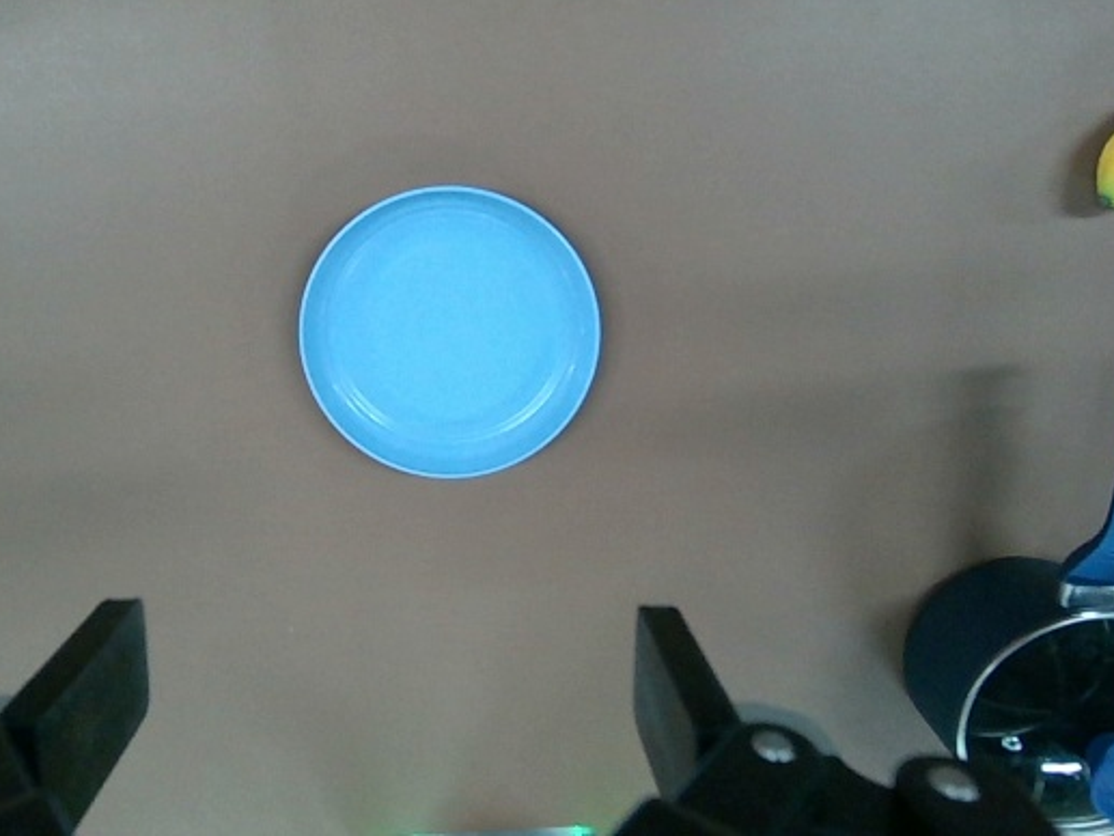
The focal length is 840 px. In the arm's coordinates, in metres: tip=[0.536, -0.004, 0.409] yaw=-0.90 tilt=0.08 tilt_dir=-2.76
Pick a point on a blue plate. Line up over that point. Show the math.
Blue plate: at (451, 319)
Where the gripper would land: (445, 293)
Offset right in the image ≈ 0.004 m
Offset up in the image ≈ -0.019 m
Image right, in the arm's axes = (cos(yaw), sin(yaw)) = (cos(-0.90), sin(-0.90)) = (0.622, -0.783)
Image up, in the arm's axes = (-sin(yaw), cos(yaw)) = (0.783, 0.622)
Move = offset right * image right + offset up * image up = 0.004 * (0.622, -0.783) + (-0.019) * (0.783, 0.622) = (-0.012, -0.015) m
New position = tip + move = (0.536, -0.004) + (-0.012, -0.015) = (0.524, -0.019) m
Distance to move = sqrt((-0.012)^2 + (-0.015)^2) = 0.019 m
Lined up already (within 0.02 m)? 0.019 < 0.02, so yes
